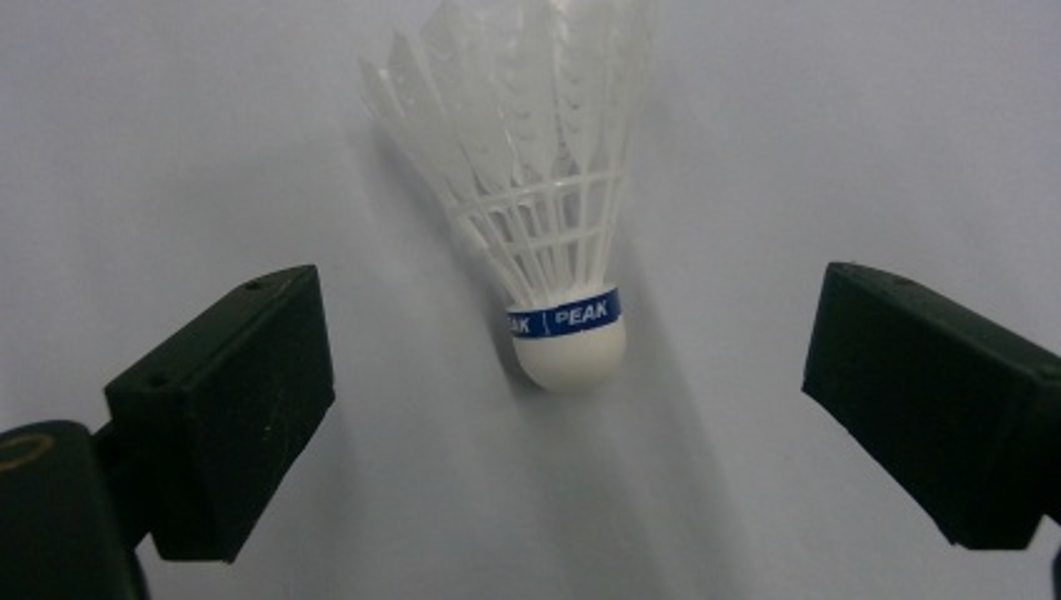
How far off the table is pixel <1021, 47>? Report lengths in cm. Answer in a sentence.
Relative to the table, the height of pixel <1021, 47> is 0.0 centimetres.
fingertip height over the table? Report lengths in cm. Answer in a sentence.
The tool tip's height over the table is 2.8 centimetres.
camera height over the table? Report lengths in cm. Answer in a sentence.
The lens's height over the table is 13.9 centimetres.
